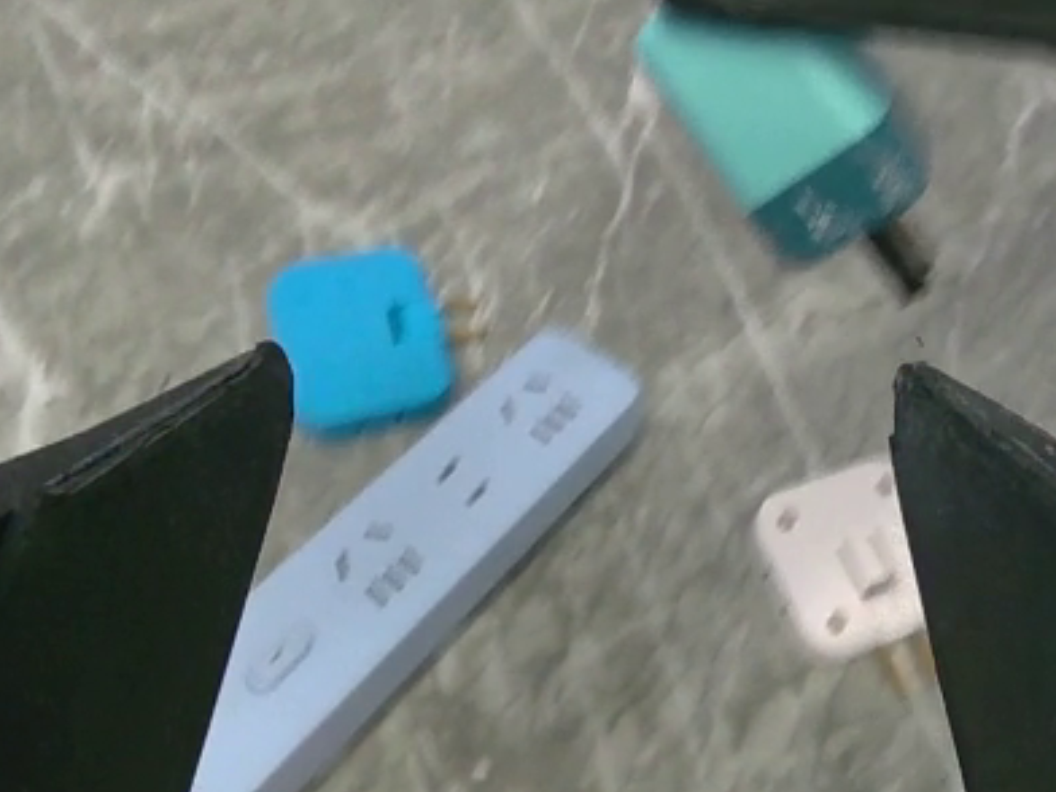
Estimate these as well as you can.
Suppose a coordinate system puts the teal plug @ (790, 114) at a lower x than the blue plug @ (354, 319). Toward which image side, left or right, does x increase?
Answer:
Left.
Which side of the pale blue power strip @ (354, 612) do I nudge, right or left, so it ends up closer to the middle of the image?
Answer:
Left.
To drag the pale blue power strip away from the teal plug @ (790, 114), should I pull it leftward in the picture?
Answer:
Yes.
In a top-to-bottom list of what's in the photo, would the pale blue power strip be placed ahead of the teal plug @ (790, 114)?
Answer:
No.
